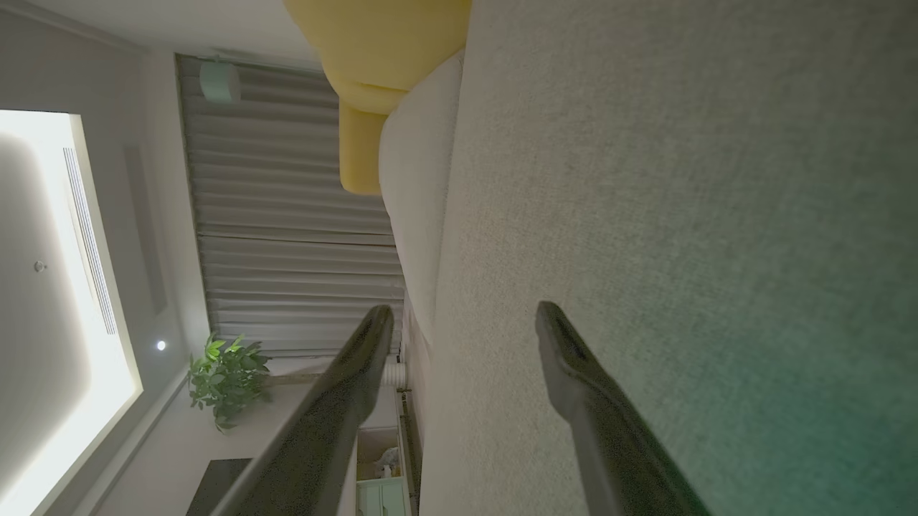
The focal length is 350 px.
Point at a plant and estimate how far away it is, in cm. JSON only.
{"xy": [227, 375], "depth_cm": 298.7}
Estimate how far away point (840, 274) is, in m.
0.070
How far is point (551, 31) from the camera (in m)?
0.166
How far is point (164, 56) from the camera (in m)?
2.764
